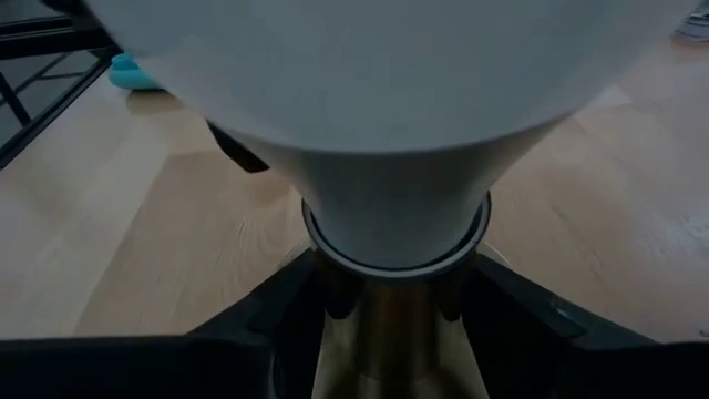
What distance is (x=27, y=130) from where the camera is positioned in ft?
0.849

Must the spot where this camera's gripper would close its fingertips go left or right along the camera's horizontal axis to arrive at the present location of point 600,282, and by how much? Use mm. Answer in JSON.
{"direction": "right", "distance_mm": 80}

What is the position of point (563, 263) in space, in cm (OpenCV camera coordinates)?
(8.1, 2.4, 14.2)

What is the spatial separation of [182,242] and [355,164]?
148mm

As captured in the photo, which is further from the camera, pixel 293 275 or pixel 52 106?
pixel 52 106

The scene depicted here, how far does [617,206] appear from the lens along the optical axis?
159mm

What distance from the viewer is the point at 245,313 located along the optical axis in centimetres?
6.7

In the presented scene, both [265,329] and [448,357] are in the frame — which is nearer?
[265,329]

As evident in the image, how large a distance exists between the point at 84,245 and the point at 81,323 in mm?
46

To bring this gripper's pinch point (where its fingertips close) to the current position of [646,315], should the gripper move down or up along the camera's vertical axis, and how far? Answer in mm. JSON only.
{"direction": "down", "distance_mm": 20}

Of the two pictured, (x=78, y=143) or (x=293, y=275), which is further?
(x=78, y=143)

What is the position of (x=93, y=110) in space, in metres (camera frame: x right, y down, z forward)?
(-0.196, -0.069, 0.268)

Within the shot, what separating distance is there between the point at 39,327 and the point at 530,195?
21.5 cm

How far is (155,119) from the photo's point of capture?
250 mm

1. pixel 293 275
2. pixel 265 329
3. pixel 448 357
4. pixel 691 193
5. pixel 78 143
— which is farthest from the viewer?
pixel 78 143

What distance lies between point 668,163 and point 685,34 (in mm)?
165

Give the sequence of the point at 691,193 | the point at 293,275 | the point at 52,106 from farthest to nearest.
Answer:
the point at 52,106, the point at 691,193, the point at 293,275

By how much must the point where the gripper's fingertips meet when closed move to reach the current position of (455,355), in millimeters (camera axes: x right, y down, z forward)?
(20, 29, 5)

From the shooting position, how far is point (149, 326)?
0.457 feet

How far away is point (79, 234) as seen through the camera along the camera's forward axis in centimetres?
17.8

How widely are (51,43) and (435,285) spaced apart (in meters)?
0.480

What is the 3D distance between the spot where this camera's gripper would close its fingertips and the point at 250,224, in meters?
0.088

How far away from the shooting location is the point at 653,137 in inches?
7.42

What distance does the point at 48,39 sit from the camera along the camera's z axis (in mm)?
371

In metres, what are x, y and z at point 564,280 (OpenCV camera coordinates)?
(0.078, 0.030, 0.137)

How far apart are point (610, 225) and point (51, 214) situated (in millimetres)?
271

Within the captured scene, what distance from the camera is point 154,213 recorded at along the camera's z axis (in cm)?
18.4
